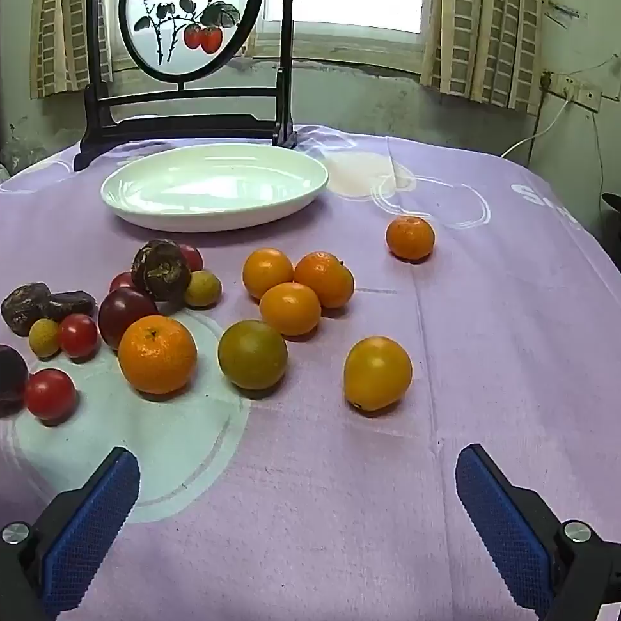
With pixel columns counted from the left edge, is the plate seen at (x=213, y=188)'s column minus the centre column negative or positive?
negative
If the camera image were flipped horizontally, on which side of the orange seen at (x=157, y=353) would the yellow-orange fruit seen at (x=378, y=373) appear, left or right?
left
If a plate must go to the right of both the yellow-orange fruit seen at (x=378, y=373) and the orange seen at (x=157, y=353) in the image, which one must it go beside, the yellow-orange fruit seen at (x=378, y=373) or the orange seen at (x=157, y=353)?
the yellow-orange fruit
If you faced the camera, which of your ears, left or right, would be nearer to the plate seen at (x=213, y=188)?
right
